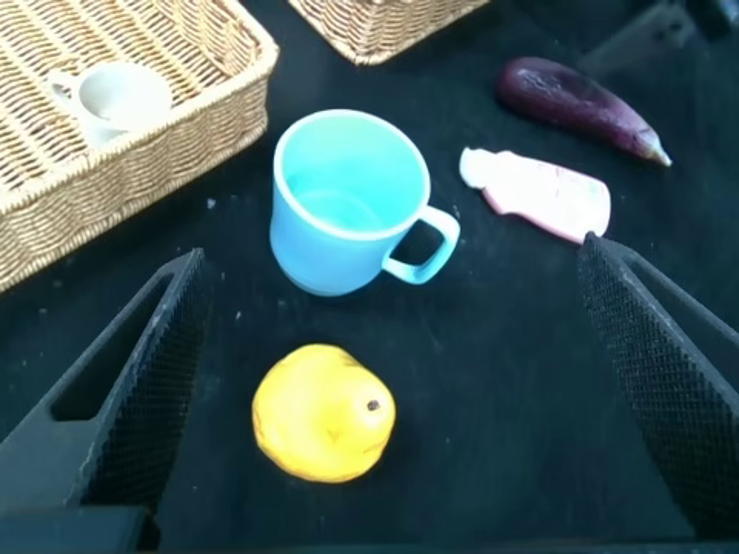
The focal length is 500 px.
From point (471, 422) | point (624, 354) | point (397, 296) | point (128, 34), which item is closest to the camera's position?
point (624, 354)

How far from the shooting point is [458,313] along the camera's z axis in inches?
13.43

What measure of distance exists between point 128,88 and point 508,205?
26.9 cm

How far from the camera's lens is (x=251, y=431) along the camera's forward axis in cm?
27.6

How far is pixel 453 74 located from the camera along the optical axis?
0.441 metres

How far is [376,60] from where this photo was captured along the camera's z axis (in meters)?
0.418

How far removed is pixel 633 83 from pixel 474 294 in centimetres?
31.3

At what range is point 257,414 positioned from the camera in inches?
9.81

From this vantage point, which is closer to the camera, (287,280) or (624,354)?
(624,354)

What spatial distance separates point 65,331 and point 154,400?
23.1cm

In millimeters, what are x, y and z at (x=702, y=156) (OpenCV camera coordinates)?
(315, -114, 476)

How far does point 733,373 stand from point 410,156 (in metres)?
0.203

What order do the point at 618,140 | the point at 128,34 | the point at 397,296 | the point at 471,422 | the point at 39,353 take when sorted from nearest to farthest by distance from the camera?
the point at 39,353 → the point at 471,422 → the point at 397,296 → the point at 128,34 → the point at 618,140

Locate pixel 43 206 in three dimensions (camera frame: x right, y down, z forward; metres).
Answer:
(-0.167, -0.036, 0.247)

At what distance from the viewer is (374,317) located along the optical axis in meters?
0.324

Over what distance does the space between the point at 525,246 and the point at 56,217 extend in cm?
31.1

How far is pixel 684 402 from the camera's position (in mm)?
87

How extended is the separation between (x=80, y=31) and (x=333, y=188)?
0.222m

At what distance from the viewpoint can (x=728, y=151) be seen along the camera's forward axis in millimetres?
488

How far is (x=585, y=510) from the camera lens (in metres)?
0.304

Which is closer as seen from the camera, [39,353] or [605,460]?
[39,353]

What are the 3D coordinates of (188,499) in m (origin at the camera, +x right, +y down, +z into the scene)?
(-0.094, 0.115, 0.254)

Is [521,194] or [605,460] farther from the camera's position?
[521,194]
